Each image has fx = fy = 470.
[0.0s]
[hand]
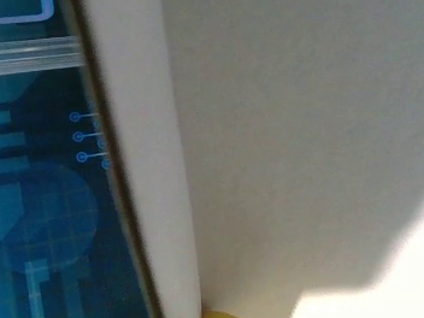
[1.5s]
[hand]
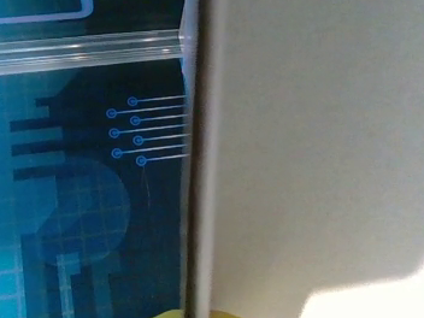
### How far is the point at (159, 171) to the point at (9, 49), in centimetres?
About 33.3cm.

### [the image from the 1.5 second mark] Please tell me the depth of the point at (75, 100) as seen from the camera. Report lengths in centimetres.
About 81.3cm.

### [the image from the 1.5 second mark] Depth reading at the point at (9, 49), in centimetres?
About 79.4cm.

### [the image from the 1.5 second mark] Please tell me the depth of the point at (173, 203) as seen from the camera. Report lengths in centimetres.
About 79.0cm.

